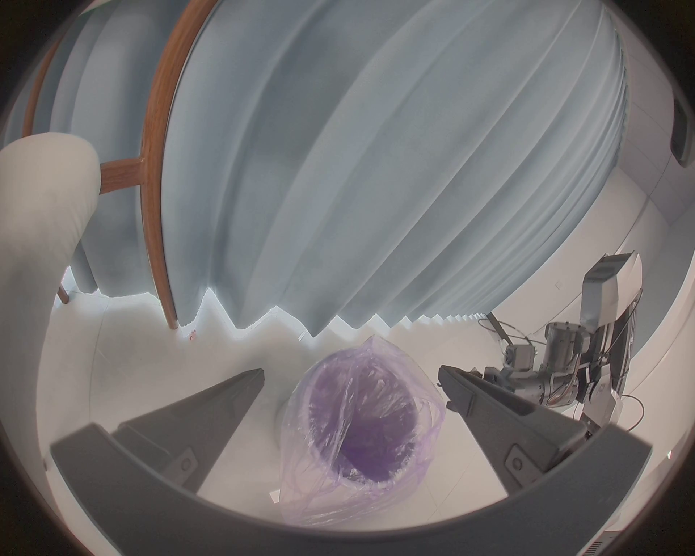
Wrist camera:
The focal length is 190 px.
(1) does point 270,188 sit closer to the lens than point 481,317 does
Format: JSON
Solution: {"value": true}
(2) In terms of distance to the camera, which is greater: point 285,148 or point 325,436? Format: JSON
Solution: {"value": "point 285,148"}
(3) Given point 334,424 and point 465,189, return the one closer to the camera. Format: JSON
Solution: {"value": "point 334,424"}
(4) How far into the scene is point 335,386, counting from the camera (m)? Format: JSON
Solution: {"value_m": 0.259}
